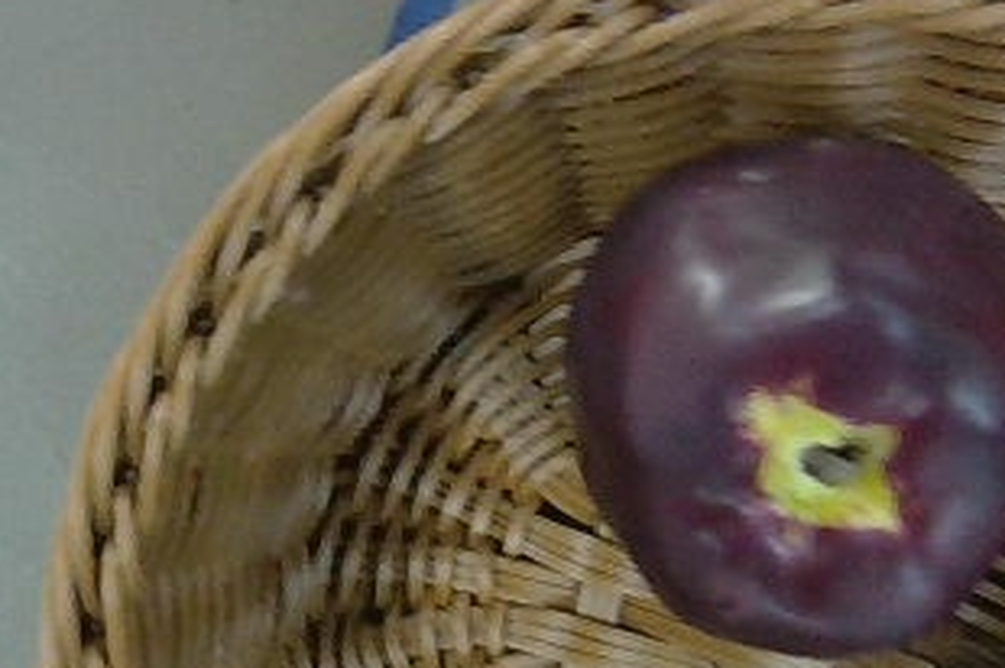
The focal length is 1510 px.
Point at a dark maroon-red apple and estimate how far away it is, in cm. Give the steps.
Position in the image: (818, 342)
Edges: (818, 141), (818, 653)
Size in the image = 653 - 141 = 512 px
Physical size ≈ 7.6 cm
Distance = focal length * physical size / size in the image = 1510 * 7.6 / 512 = 22.4 cm
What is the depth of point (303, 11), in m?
0.289
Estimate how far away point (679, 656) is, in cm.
28.8
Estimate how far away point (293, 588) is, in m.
0.289
